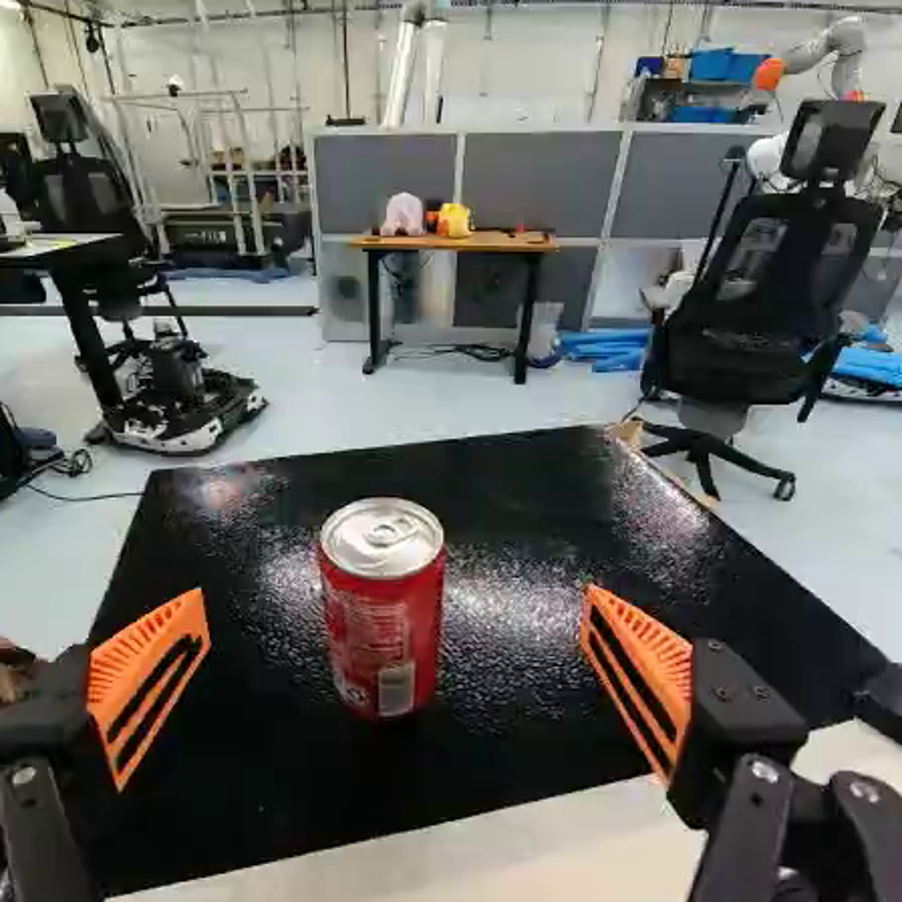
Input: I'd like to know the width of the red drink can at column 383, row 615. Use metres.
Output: The red drink can at column 383, row 615: about 0.053 m.
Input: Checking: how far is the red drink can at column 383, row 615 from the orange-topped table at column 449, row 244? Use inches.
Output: Estimated: 97.6 in.
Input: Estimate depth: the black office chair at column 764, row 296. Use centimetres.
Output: 142.3 cm.
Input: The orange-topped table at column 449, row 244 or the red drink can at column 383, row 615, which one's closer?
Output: Looks like the red drink can.
